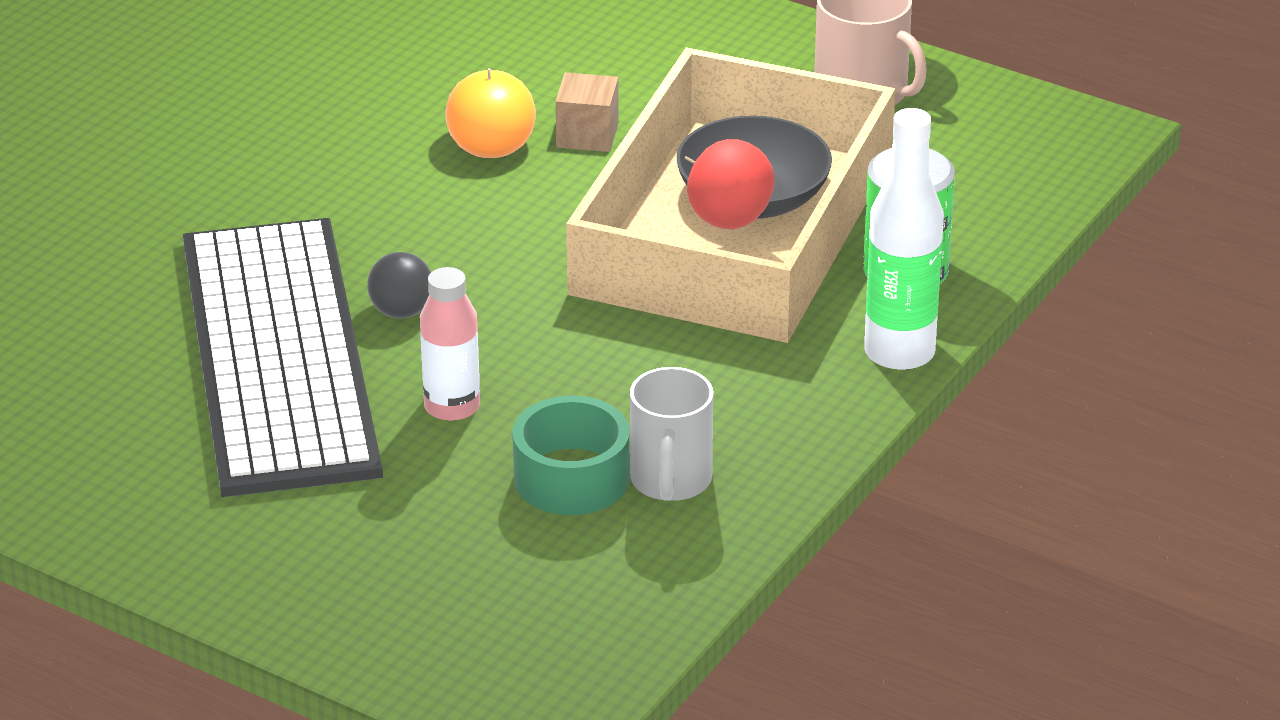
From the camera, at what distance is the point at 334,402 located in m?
2.835

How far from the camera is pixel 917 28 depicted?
5.040 metres

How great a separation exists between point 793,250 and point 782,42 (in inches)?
17.99

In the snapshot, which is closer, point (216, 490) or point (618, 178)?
point (216, 490)

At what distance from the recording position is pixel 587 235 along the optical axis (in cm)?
293.2

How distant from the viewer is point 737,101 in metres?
3.160

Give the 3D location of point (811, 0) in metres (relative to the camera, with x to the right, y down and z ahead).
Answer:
(0.253, -0.531, 5.103)

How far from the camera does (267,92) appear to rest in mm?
3236

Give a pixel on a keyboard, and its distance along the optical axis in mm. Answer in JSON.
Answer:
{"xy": [279, 358], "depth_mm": 2883}

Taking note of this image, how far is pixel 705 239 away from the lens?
3.039 m

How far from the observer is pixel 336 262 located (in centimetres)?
299.3

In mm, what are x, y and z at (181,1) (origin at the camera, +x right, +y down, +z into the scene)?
(-447, -349, 3367)

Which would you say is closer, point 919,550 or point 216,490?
point 216,490

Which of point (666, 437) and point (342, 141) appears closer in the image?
point (666, 437)

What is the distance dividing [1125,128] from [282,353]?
32.71 inches

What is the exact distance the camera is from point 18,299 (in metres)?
2.974

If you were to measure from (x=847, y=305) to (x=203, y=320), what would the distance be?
21.63 inches

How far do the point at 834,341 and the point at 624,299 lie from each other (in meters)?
0.185
